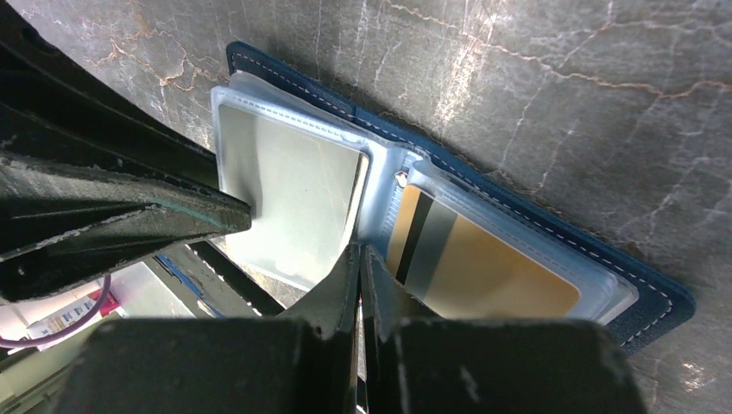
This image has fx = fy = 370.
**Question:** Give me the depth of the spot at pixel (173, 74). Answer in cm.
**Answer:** About 19 cm.

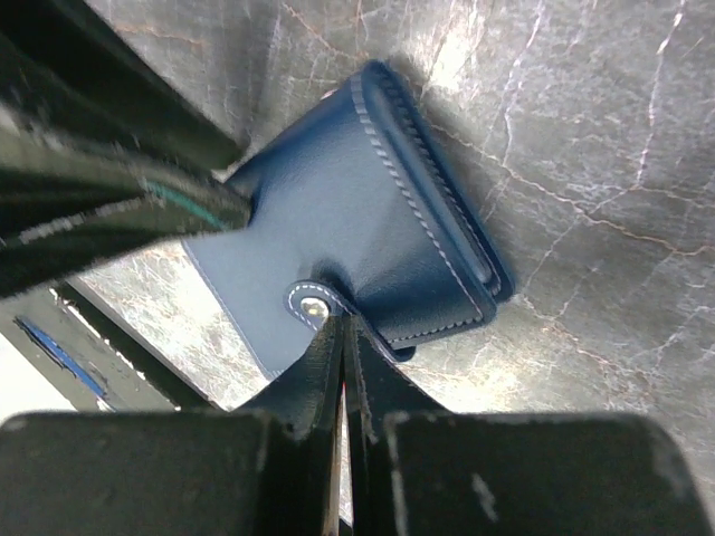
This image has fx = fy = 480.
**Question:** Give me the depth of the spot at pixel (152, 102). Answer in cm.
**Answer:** About 14 cm.

